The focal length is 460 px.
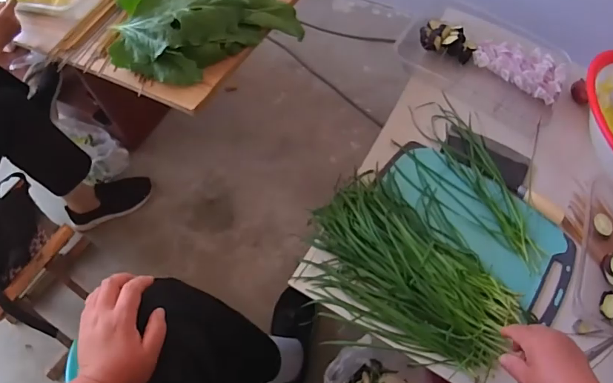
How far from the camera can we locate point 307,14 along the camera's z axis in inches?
55.66

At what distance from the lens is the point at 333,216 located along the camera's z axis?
2.500ft

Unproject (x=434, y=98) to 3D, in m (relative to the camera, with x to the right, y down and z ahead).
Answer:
(0.264, -0.186, 0.881)

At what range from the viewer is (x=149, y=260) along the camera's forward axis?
106.1 cm

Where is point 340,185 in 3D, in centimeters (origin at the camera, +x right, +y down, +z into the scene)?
(6.0, -1.2, 81.7)

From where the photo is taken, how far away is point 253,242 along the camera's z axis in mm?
1074

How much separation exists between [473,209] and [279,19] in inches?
18.24

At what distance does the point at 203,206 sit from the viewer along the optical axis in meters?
1.13

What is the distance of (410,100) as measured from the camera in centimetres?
88.6

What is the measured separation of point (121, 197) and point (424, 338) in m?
0.83

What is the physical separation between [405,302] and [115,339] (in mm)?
437

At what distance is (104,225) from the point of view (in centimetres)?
113.2

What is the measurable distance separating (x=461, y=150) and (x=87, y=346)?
0.70m

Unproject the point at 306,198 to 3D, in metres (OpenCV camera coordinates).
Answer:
(0.001, 0.017, 1.113)

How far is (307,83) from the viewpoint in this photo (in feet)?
4.32

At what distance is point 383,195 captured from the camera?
0.78 meters
